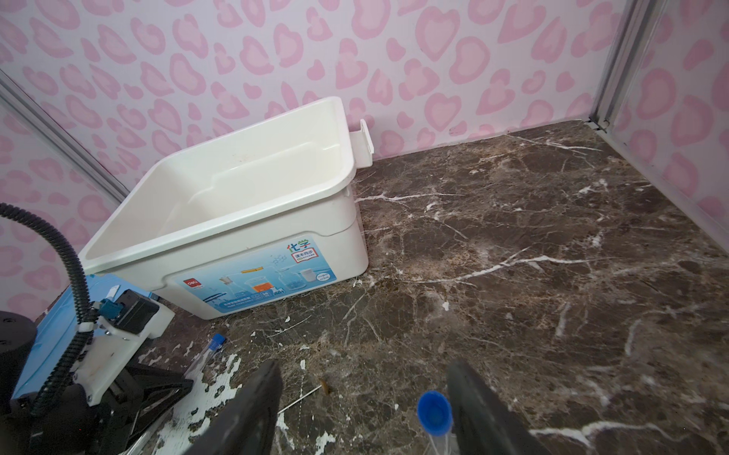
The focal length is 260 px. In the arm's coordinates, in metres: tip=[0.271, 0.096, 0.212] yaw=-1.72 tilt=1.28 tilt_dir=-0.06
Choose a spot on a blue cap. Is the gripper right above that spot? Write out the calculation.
Blue cap: pixel (434, 406)
Where the gripper would land: (423, 452)
Gap right in the image ≈ 0.023 m
Gap up in the image ≈ -0.002 m
Image right, in the arm's axes = (cos(yaw), sin(yaw)) = (cos(-1.72), sin(-1.72)) = (-0.149, -0.989)
Image up, in the arm's axes = (-sin(yaw), cos(yaw)) = (0.989, -0.149)
Move = gap right × image right + gap up × image up = 0.023 × (-0.149, -0.989) + (-0.002) × (0.989, -0.149) = (-0.005, -0.022) m
Goal = tip + move = (0.271, 0.096) + (-0.005, -0.022) = (0.266, 0.074) m
Distance to move = √((-0.005)² + (-0.022)²) = 0.023 m
Lined up (within 0.02 m)? 0.023 ≥ 0.02, so no
